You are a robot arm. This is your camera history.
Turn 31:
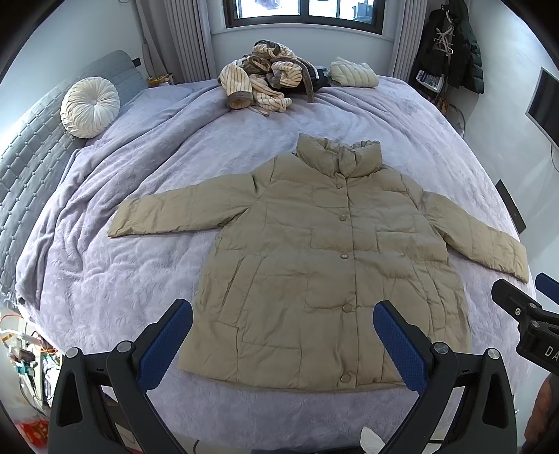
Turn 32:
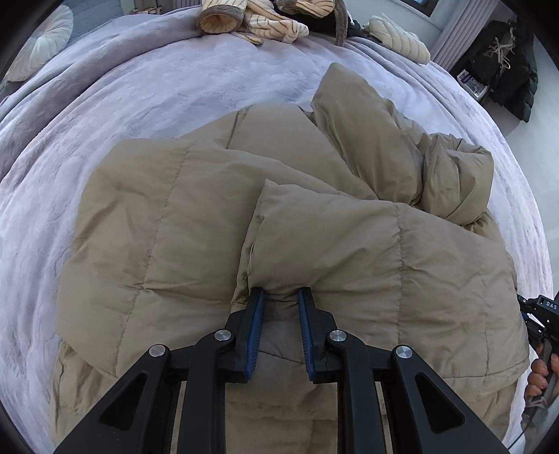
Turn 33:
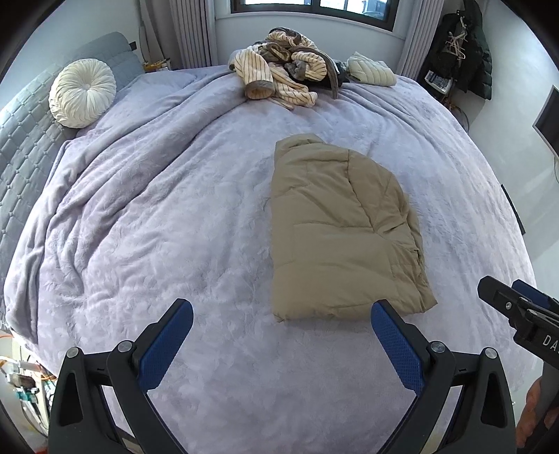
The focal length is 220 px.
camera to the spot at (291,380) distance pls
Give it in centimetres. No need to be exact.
30 cm.
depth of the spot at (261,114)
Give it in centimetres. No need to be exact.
70 cm.
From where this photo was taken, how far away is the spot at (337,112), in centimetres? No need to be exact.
72 cm.
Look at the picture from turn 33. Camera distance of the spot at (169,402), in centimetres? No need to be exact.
26 cm.
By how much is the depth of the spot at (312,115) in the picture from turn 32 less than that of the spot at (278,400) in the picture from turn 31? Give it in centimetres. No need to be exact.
10 cm.
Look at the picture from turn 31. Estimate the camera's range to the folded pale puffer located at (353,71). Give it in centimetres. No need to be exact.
94 cm.
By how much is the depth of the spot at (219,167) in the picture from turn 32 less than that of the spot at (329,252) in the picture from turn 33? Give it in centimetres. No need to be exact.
20 cm.
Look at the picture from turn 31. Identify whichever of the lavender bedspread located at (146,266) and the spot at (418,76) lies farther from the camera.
The spot at (418,76).
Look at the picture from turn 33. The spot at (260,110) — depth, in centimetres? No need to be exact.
72 cm.
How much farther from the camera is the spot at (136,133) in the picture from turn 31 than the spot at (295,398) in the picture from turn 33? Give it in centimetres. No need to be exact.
45 cm.
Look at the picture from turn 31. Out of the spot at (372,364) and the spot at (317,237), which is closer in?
The spot at (372,364).
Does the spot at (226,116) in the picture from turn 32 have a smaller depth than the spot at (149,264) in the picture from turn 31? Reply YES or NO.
YES.
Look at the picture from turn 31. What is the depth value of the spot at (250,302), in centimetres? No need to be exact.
34 cm.
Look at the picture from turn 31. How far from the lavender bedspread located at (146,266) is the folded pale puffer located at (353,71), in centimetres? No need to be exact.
130 cm.
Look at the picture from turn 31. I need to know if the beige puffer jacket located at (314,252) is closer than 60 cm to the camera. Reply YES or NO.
YES.
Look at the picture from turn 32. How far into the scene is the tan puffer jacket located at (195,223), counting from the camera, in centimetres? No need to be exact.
11 cm.
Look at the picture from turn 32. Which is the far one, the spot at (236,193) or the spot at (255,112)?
The spot at (255,112).
